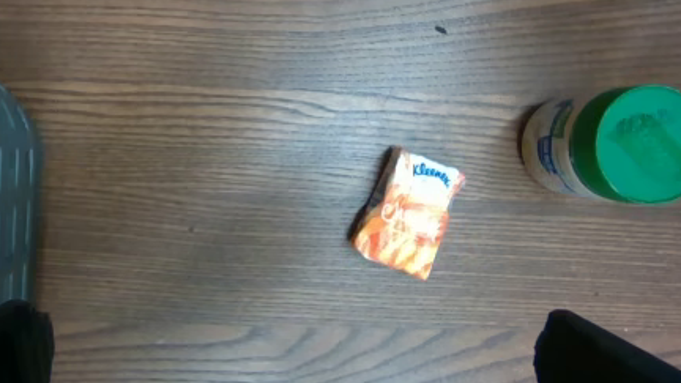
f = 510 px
Scanning the photo from right to left, which object comes up first: the jar at column 615, row 142 or the orange tissue pack at column 405, row 215?
A) the orange tissue pack
B) the jar
B
To increase the gap between the jar at column 615, row 142 and the orange tissue pack at column 405, row 215 by moving only the jar at column 615, row 142, do I sweep it right or left in the image?
A) left
B) right
B
If y grows downward from the top of the photo, does the orange tissue pack at column 405, row 215 have a bigger y than the jar at column 615, row 142?
A) no
B) yes
B
